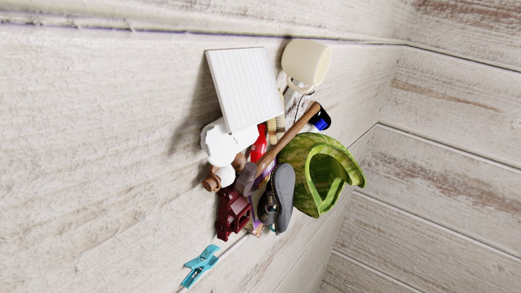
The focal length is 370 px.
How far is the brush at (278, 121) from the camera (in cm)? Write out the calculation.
Edge pixels: (278, 88), (278, 140)
True size parallel to the image plane ≈ 12.3 cm
Size in the image = 140 − 88 = 52 px
Depth = focal length × true size ÷ size in the image = 370 × 12.3 ÷ 52 = 87.5 cm
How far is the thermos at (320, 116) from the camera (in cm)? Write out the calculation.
Edge pixels: (322, 106), (309, 123)
True size parallel to the image plane ≈ 6.6 cm
Size in the image = √((322 − 309)² + (123 − 106)²) = 21 px
Depth = focal length × true size ÷ size in the image = 370 × 6.6 ÷ 21 = 116.3 cm
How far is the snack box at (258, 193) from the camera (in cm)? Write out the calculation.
Edge pixels: (273, 160), (255, 230)
True size parallel to the image plane ≈ 18.9 cm
Size in the image = √((273 − 255)² + (230 − 160)²) = 72 px
Depth = focal length × true size ÷ size in the image = 370 × 18.9 ÷ 72 = 97.1 cm
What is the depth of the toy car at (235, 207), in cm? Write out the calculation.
Edge pixels: (230, 184), (226, 241)
True size parallel to the image plane ≈ 13.2 cm
Size in the image = √((230 − 226)² + (241 − 184)²) = 57 px
Depth = focal length × true size ÷ size in the image = 370 × 13.2 ÷ 57 = 85.7 cm
